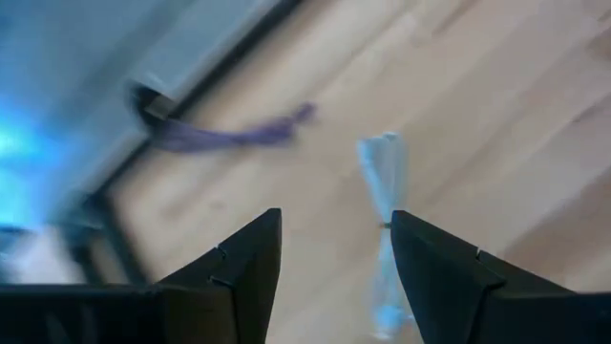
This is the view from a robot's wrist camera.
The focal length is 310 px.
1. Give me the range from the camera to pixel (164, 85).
15.7 inches
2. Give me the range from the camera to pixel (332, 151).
12.6 inches
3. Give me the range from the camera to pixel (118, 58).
16.4 inches
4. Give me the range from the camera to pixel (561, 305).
1.7 inches
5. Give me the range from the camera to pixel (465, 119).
11.3 inches
